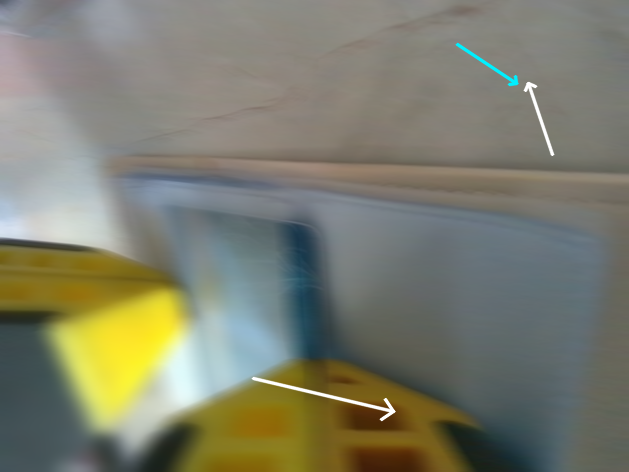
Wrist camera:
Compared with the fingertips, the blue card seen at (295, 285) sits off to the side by 0.5 centimetres left.
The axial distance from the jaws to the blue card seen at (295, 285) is 0.9 centimetres.
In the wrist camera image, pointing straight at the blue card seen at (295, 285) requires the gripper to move up.
